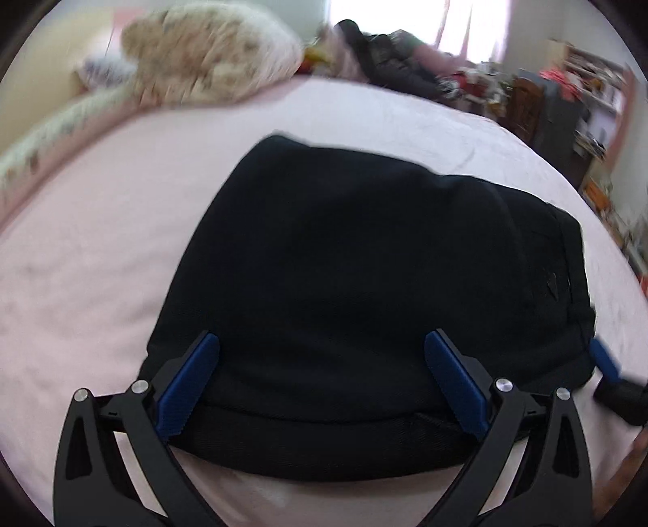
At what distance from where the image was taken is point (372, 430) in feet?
0.283

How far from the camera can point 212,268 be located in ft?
0.424

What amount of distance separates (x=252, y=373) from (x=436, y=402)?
0.085 meters

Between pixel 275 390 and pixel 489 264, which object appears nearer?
pixel 275 390

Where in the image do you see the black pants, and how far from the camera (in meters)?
[364, 275], 0.129 meters

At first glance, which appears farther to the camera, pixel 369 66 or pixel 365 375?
pixel 369 66

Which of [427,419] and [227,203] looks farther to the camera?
[227,203]

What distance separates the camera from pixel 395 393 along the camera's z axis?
0.096 metres

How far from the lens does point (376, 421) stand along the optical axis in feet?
0.292

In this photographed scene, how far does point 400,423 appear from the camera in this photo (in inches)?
3.44

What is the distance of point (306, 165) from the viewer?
0.168m

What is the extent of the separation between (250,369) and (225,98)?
0.618 m

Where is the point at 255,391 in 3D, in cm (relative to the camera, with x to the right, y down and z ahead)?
(-3.0, 5.6, 9.7)

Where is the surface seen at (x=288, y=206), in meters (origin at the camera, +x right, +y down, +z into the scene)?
(-0.021, -0.036, 0.148)

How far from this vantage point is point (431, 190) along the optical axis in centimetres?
15.9

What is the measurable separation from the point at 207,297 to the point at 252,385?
5.2 centimetres

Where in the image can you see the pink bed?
[81, 251]

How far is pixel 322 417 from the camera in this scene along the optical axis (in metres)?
0.091
